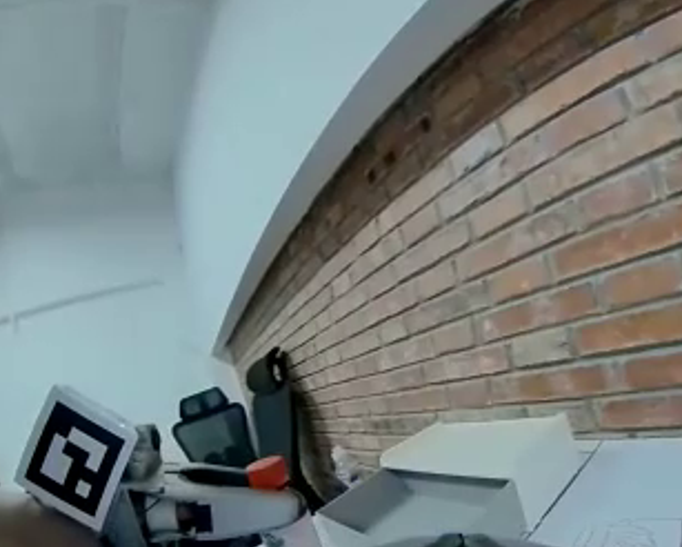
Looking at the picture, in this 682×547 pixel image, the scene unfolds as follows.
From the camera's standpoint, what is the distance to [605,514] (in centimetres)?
19.2

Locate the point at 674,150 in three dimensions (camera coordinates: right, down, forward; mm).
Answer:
(365, -182, 278)

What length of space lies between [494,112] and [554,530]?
1.966 ft

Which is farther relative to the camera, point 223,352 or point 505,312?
point 223,352

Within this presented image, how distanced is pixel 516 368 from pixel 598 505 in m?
0.290

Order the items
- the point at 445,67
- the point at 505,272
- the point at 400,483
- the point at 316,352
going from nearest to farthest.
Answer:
the point at 400,483 < the point at 505,272 < the point at 445,67 < the point at 316,352

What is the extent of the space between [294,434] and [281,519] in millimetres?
1120

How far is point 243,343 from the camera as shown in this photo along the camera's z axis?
89.59 inches

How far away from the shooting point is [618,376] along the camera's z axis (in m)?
0.332

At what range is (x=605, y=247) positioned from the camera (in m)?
0.357

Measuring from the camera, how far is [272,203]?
988 millimetres

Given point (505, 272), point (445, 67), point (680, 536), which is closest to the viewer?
point (680, 536)

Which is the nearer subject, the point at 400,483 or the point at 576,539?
the point at 576,539

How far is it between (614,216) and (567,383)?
0.836 ft

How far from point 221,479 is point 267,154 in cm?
89.6

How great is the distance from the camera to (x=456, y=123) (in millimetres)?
583

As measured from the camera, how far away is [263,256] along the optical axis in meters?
1.279

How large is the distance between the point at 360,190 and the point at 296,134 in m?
0.196

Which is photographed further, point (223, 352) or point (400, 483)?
point (223, 352)

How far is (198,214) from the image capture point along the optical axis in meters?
2.103

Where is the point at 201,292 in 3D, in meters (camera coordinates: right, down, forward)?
(-0.977, 0.100, 2.454)

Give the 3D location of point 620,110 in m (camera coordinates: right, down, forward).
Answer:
(0.327, -0.240, 0.335)

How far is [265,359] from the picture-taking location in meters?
1.421
